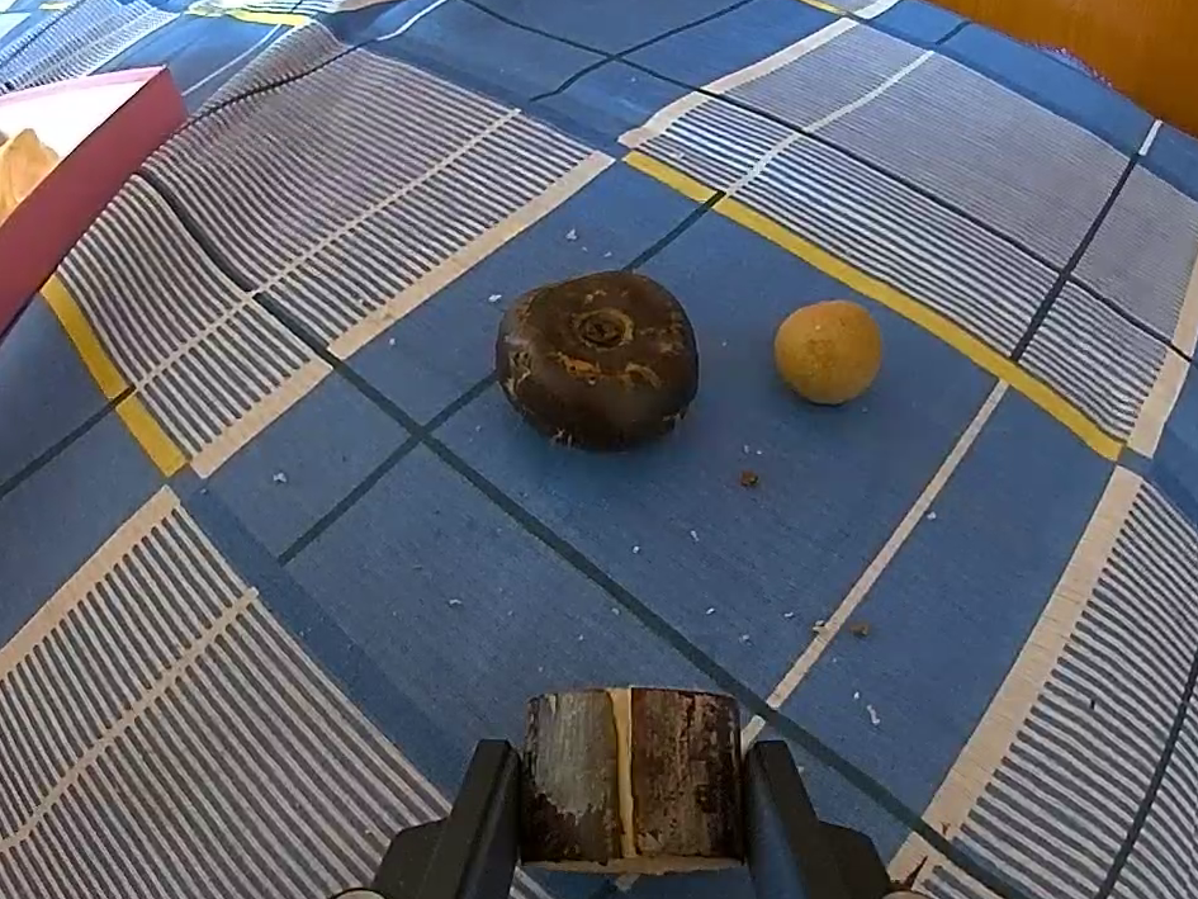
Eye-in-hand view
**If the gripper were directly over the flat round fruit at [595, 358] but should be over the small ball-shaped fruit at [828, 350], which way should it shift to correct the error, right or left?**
right

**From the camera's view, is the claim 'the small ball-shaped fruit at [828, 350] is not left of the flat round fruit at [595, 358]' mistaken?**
no

